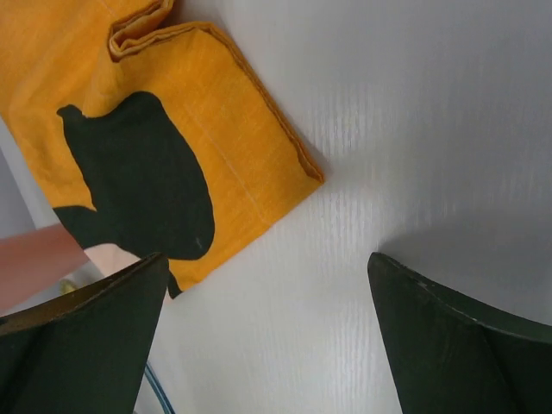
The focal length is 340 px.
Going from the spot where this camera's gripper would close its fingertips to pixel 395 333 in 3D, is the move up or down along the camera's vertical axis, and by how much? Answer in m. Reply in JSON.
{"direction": "down", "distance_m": 0.023}

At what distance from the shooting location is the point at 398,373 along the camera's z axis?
11.6 cm

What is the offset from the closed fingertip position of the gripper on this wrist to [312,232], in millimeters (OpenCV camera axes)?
(21, -9, 12)

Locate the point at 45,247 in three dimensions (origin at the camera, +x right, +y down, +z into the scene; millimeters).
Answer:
(-265, 44, 384)

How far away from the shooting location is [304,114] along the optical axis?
138 millimetres

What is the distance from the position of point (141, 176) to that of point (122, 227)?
0.201 feet

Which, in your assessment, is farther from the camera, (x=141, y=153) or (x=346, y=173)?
(x=141, y=153)

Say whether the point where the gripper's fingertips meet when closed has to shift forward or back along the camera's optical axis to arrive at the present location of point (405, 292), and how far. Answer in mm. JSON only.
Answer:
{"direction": "back", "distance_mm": 40}

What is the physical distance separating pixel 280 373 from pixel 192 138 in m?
0.166

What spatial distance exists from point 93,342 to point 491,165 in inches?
4.87

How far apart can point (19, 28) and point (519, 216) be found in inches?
14.97

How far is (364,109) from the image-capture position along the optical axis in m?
0.121

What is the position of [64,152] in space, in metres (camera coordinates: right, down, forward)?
(-0.183, -0.050, 0.290)

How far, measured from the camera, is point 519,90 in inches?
3.58

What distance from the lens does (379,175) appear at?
127 millimetres

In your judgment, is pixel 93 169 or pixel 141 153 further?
pixel 93 169

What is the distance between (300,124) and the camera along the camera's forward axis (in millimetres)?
141

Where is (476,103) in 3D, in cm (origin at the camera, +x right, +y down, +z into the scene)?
(5.9, -3.1, 9.8)

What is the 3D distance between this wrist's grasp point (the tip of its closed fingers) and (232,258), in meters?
0.070

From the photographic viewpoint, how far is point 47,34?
10.10 inches

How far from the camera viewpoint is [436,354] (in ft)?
0.290

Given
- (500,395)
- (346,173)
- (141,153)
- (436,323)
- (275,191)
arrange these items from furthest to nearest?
(141,153) → (275,191) → (346,173) → (436,323) → (500,395)

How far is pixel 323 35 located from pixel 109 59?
11.1 centimetres

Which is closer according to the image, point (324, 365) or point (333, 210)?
point (333, 210)

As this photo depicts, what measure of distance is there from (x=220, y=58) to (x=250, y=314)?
15.7 centimetres

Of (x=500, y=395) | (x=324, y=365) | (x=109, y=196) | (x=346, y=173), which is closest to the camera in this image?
(x=500, y=395)

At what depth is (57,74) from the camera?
25.2cm
